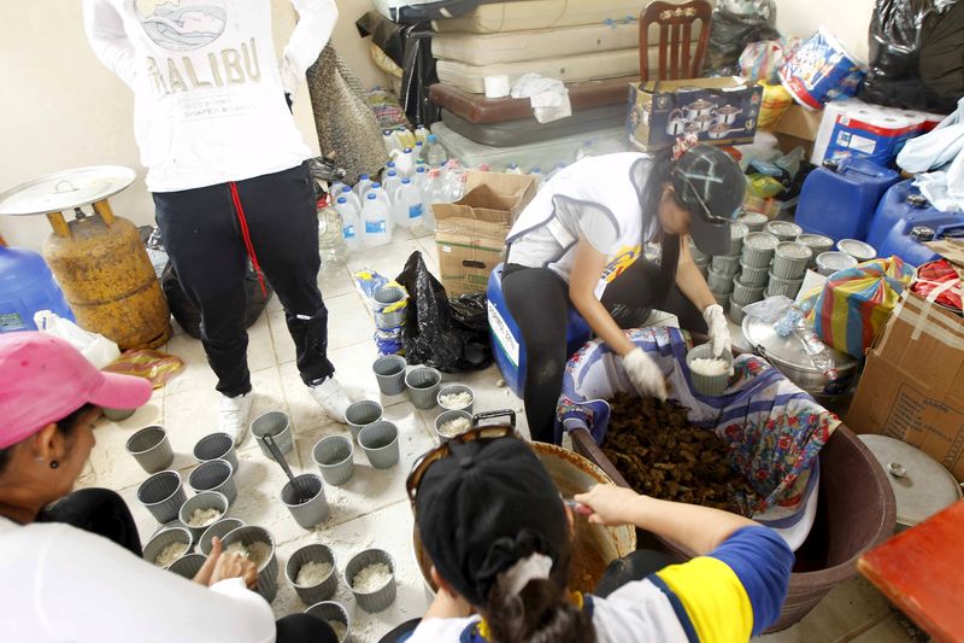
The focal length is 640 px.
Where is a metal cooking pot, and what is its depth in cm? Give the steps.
Pixel: (586, 535)
Endpoints: (412, 544), (632, 527)
Size in pixels = √((632 - 412)² + (544 - 527)²) = 221 px
True size ≈ 40.8 cm
Distance = focal length × true size / size in pixels = 640 × 40.8 / 221 = 118.2 cm
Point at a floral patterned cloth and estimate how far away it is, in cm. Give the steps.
Pixel: (735, 415)
Endpoints: (569, 362), (817, 451)
Size in pixels = √((817 - 569)² + (451 - 362)²) = 263 px
True size ≈ 56.9 cm
Distance = focal length × true size / size in pixels = 640 × 56.9 / 263 = 138.5 cm
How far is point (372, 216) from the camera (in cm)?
257.5
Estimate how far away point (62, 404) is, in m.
0.80
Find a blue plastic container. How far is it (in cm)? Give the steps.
Pixel: (513, 337)
Endpoints: (489, 315), (571, 354)
Size in pixels = √((571 - 489)² + (354 - 315)²) = 91 px
True size ≈ 22.8 cm
Distance = focal length × true size / size in pixels = 640 × 22.8 / 91 = 160.4 cm
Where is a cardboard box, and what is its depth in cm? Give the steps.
Pixel: (692, 111)
Endpoints: (628, 116), (759, 107)
Size in pixels = √((759 - 628)² + (116 - 107)²) = 131 px
True size ≈ 50.9 cm
Distance = focal length × true size / size in pixels = 640 × 50.9 / 131 = 248.7 cm
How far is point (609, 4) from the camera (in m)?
2.82
